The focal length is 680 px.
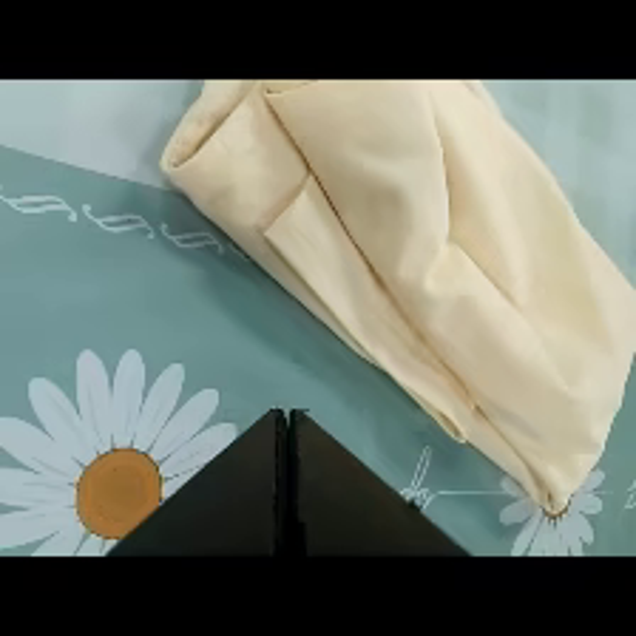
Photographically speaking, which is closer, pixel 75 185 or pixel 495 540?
pixel 75 185

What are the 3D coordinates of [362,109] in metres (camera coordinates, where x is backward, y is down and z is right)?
(-0.329, -0.106, 0.031)

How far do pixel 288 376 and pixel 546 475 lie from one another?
0.592 ft

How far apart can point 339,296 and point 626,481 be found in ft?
1.03

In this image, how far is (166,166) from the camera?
299mm

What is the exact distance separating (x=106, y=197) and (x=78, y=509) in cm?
12.8

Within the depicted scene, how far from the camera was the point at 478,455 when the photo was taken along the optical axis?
0.42 m

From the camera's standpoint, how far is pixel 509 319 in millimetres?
370

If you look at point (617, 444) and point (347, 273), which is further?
point (617, 444)

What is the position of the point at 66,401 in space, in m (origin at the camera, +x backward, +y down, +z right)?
(-0.272, 0.029, -0.092)

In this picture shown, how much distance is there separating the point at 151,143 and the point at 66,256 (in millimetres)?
63

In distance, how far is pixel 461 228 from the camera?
0.38 m

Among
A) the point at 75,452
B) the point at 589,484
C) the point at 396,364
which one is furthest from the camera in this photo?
the point at 589,484

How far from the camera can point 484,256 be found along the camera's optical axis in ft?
1.27

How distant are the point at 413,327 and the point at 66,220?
187mm

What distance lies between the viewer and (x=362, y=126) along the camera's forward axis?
0.33 meters

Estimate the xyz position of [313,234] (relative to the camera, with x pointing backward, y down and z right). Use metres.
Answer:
(-0.342, -0.048, 0.009)

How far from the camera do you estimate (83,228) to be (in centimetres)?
27.8

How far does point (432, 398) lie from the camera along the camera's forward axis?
372mm

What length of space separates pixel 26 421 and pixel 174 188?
11.7 centimetres

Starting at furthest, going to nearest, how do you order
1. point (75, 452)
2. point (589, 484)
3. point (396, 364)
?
1. point (589, 484)
2. point (396, 364)
3. point (75, 452)

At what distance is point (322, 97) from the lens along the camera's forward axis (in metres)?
0.33
